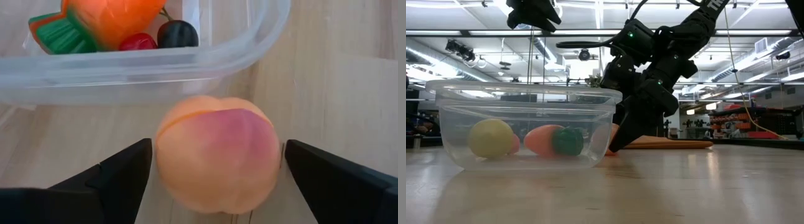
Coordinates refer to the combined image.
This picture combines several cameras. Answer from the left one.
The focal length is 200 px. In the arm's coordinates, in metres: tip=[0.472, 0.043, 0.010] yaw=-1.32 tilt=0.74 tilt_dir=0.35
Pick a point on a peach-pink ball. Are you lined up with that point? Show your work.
Peach-pink ball: at (216, 158)
Where the gripper would land, going straight down: (218, 148)
Offset right in the picture: about -0.001 m
Offset up in the picture: about -0.010 m
Picture right, in the arm's axes = (cos(yaw), sin(yaw)) = (cos(-1.32), sin(-1.32)) = (0.248, -0.969)
Picture up, in the arm's axes = (-sin(yaw), cos(yaw)) = (0.969, 0.248)
Move = offset right * picture right + offset up * picture up = -0.001 * (0.248, -0.969) + (-0.010) * (0.969, 0.248) = (-0.010, -0.002) m
Target = tip + move = (0.472, 0.043) + (-0.010, -0.002) = (0.462, 0.041) m
Distance to move = sqrt((-0.010)^2 + (-0.002)^2) = 0.010 m
Lined up (within 0.02 m)? 0.010 < 0.02, so yes
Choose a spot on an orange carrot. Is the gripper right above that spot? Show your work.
Orange carrot: at (112, 18)
Where the gripper would land, going straight down: (218, 148)
Offset right in the picture: about -0.053 m
Offset up in the picture: about 0.062 m
Picture right, in the arm's axes = (cos(yaw), sin(yaw)) = (cos(-1.32), sin(-1.32)) = (0.248, -0.969)
Picture up, in the arm's axes = (-sin(yaw), cos(yaw)) = (0.969, 0.248)
Move = offset right * picture right + offset up * picture up = -0.053 * (0.248, -0.969) + 0.062 * (0.969, 0.248) = (0.047, 0.067) m
Target = tip + move = (0.472, 0.043) + (0.047, 0.067) = (0.519, 0.110) m
Distance to move = sqrt(0.047^2 + 0.067^2) = 0.082 m
Lined up (within 0.02 m)? 0.082 >= 0.02, so no
